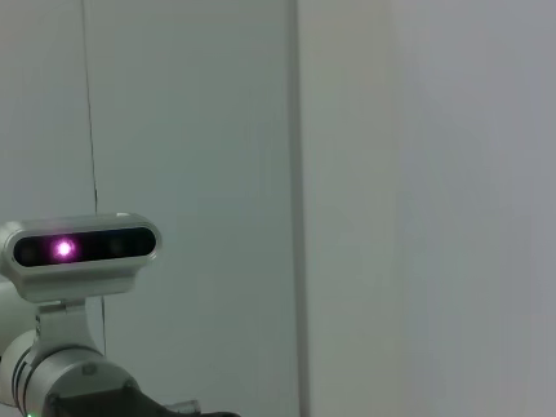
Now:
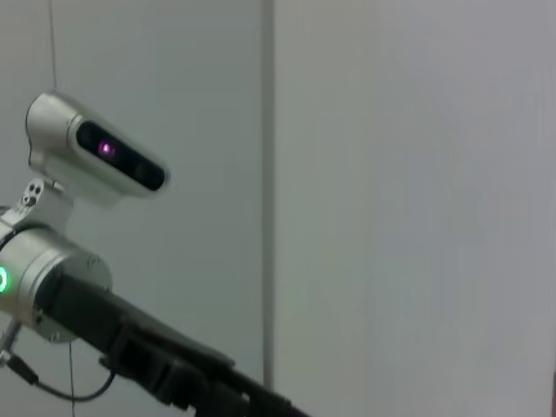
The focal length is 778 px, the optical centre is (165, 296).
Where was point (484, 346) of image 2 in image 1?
[520, 404]
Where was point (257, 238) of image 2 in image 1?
[291, 299]
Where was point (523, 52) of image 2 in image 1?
[542, 125]
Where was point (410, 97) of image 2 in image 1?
[437, 166]
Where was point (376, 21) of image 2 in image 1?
[400, 96]
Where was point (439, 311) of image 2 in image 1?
[474, 370]
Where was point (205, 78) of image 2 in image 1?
[237, 149]
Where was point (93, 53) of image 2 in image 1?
[130, 130]
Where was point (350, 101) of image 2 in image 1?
[378, 169]
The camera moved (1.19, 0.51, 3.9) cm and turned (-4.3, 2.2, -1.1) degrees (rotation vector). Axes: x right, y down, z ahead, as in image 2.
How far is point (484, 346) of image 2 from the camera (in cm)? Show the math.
Match in image 1: (520, 404)
Lens distortion: small
Without the rotation = (520, 404) rotated by (4.3, -2.2, 1.1) degrees = (480, 350)
Parallax in x = 480 - 484 = -4 px, too small to triangulate
Estimated depth ~ 69.7 cm
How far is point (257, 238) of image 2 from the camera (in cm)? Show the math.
Match in image 1: (291, 299)
Lens distortion: small
Without the rotation = (291, 299) rotated by (4.3, -2.2, 1.1) degrees = (261, 243)
Parallax in y = 243 - 238 = 5 px, too small to triangulate
Estimated depth ~ 129.2 cm
